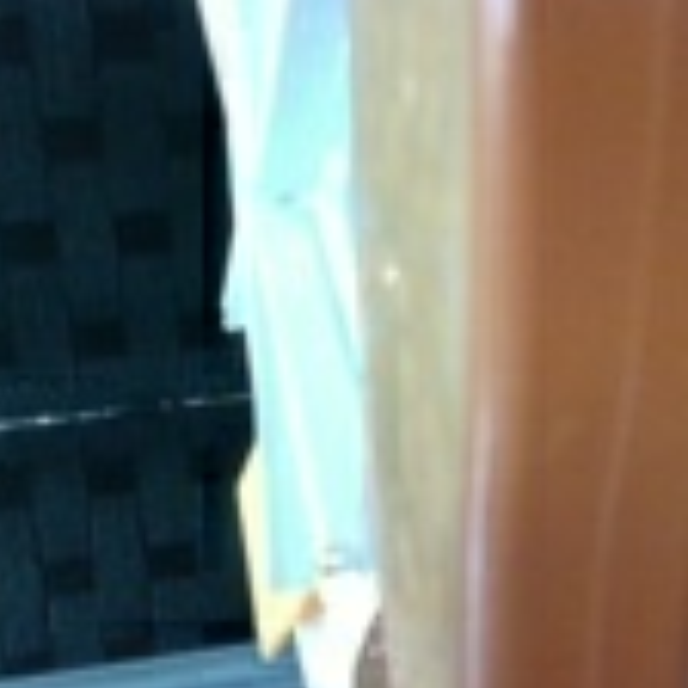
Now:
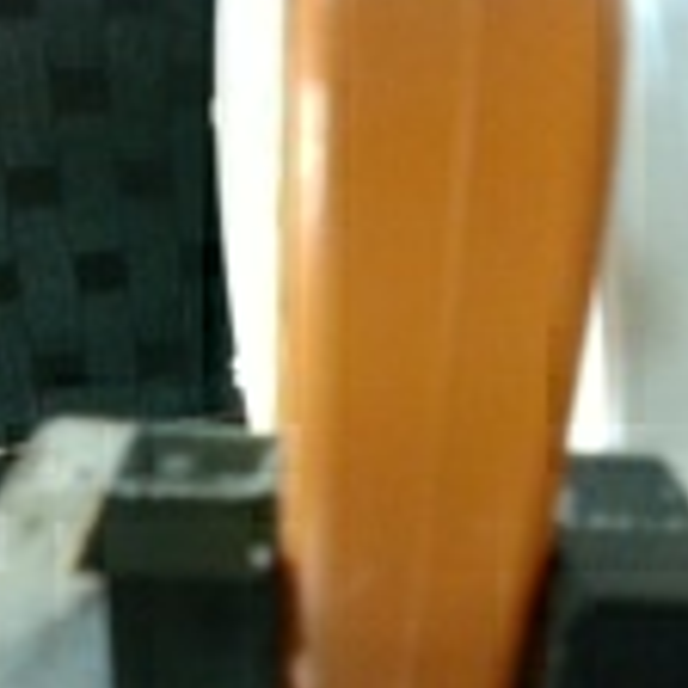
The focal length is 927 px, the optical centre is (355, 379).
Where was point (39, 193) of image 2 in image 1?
[77, 146]
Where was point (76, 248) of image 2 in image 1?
[115, 207]
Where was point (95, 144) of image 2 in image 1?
[135, 94]
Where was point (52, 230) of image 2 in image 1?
[90, 186]
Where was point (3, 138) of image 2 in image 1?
[38, 86]
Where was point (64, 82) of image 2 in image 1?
[103, 27]
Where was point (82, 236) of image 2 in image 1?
[122, 194]
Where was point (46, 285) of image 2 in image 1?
[83, 245]
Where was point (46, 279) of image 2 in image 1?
[83, 239]
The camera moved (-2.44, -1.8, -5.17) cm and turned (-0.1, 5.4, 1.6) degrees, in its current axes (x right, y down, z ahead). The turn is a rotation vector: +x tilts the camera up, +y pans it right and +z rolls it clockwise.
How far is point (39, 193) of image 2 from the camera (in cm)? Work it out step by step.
Same point in image 1: (77, 146)
Lens distortion: small
Without the rotation = (77, 146) rotated by (0.1, -5.4, -1.6) degrees = (-28, 146)
Disparity in x = -28 - 39 = -67 px
Pixels from centre = -28 - 355 = -383 px
Depth = (focal length * move right - pixels from centre * move ahead) / disparity = (927 * (-2.44) - (-383) * (-5.17)) / (-67) = (-2261.88 - 1980.11) / (-67) = -4241.99 / (-67) = 63.3 cm
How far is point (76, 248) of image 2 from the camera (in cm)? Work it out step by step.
Same point in image 1: (115, 207)
Lens distortion: small
Without the rotation = (115, 207) rotated by (0.1, -5.4, -1.6) degrees = (14, 208)
Disparity in x = 14 - 76 = -62 px
Pixels from centre = 14 - 355 = -341 px
Depth = (focal length * move right - pixels from centre * move ahead) / disparity = (927 * (-2.44) - (-341) * (-5.17)) / (-62) = (-2261.88 - 1762.97) / (-62) = -4024.85 / (-62) = 64.9 cm
